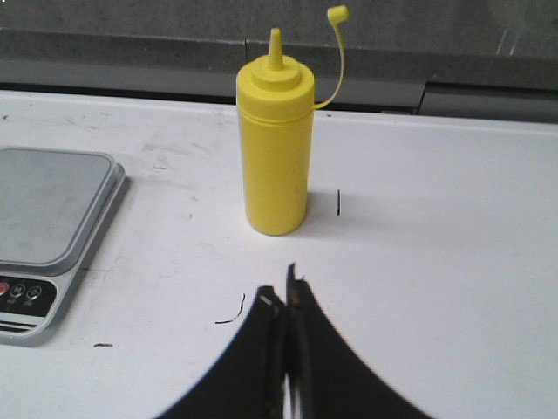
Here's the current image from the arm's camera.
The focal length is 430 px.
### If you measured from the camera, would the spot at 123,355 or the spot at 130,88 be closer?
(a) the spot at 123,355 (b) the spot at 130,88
a

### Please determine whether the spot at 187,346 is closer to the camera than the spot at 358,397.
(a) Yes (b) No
b

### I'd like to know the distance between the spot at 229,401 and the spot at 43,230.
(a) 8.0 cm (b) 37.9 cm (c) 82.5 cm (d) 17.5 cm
b

